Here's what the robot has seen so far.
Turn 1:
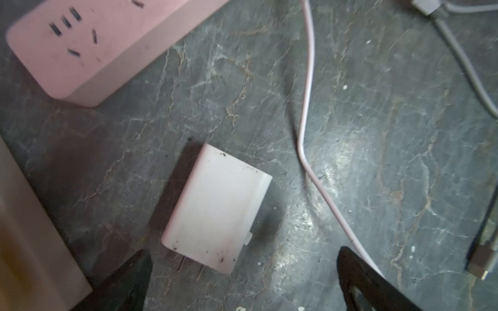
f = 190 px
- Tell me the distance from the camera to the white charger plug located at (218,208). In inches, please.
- 4.3 inches from the camera.
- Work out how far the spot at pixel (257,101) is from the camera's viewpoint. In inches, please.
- Somewhere near 5.3 inches.
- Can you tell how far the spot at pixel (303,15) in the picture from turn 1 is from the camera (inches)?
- The spot at pixel (303,15) in the picture from turn 1 sits about 5.4 inches away.
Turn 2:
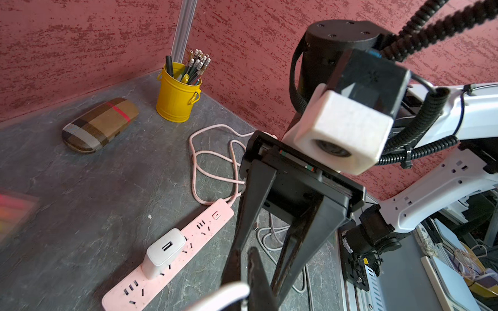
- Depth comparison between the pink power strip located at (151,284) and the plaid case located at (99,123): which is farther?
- The plaid case lies farther out.
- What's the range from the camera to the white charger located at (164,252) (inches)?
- Approximately 9.3 inches.
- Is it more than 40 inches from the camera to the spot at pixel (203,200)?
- no
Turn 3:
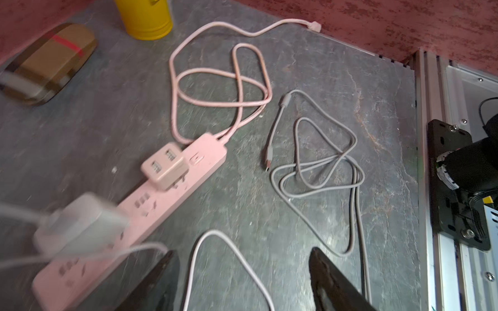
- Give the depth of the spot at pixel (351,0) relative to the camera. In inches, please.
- Maybe 17.2 inches.
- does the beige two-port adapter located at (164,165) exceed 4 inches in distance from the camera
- yes
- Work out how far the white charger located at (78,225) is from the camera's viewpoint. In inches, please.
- 5.9 inches from the camera.
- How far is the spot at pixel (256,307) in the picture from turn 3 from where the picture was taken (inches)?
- Somewhere near 8.5 inches.
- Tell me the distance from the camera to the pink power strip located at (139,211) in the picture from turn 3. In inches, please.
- It's roughly 8.4 inches from the lens.
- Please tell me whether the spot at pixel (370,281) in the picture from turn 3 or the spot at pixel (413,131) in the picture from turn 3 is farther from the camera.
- The spot at pixel (413,131) in the picture from turn 3 is further.
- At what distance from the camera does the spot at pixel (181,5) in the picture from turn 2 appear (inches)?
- I'd say 23.3 inches.
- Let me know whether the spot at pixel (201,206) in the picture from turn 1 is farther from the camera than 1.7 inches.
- yes
